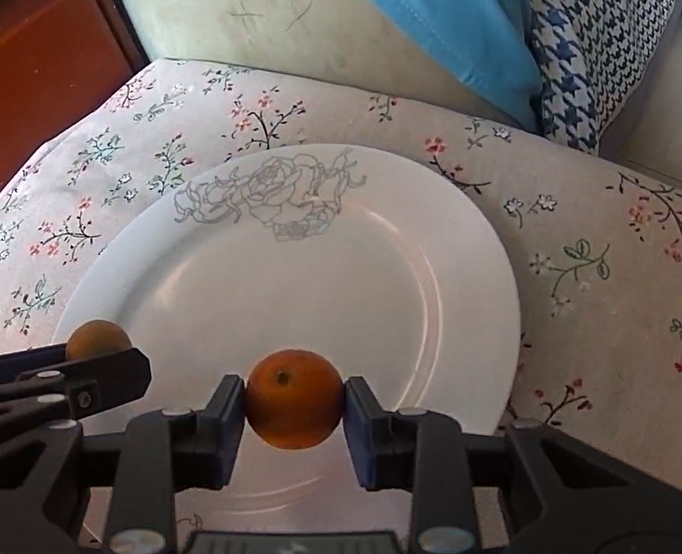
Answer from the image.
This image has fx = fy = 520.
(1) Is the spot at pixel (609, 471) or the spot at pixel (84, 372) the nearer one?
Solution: spot at pixel (609, 471)
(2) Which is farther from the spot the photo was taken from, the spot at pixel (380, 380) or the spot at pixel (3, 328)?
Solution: spot at pixel (3, 328)
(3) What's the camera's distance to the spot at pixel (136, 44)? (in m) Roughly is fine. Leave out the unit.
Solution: 0.41
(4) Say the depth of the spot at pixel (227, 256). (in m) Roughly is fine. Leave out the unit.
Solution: 0.24
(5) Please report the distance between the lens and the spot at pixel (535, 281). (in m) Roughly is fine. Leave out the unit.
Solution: 0.20
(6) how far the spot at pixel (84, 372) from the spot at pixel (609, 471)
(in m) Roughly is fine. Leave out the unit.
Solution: 0.14
